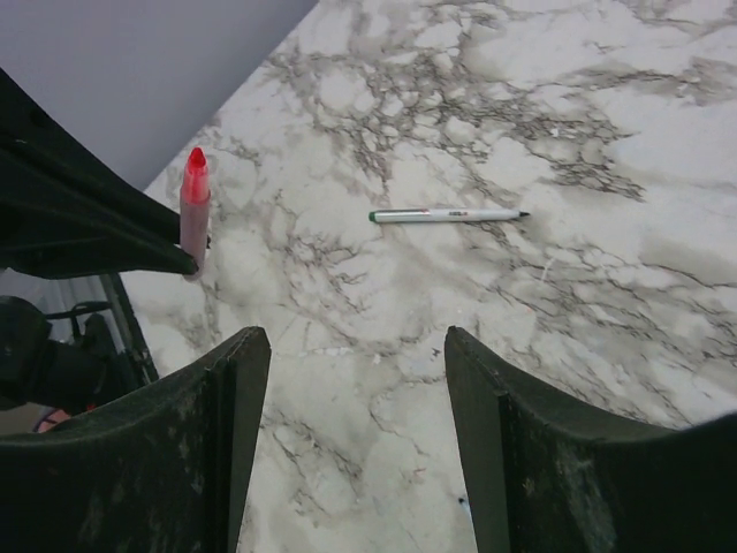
From the viewpoint, the spot at <458, 199> is farther than the spot at <439, 369> by approximately 5.6 cm.
Looking at the spot at <443, 514> and the spot at <456, 290>, what sits nearer the lens is the spot at <443, 514>.
Measured from the camera, the spot at <91, 326> sits behind the spot at <637, 275> by 26.2 cm.
Looking through the camera, the spot at <703, 207> is about 27.3 cm away.
